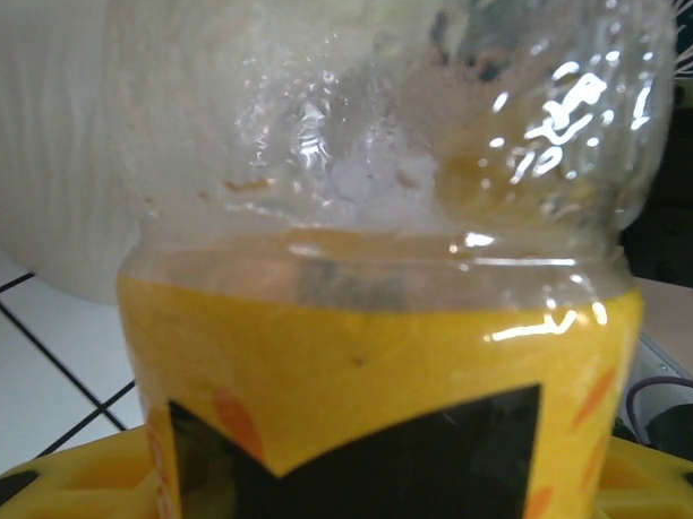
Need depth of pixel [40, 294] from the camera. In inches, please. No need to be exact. about 11in
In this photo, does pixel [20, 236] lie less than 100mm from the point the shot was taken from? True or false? false
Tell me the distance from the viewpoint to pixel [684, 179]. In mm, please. about 136mm
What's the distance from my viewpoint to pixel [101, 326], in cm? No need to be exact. about 30cm
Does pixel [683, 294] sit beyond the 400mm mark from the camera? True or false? true
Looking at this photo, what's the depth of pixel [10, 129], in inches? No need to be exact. about 8in
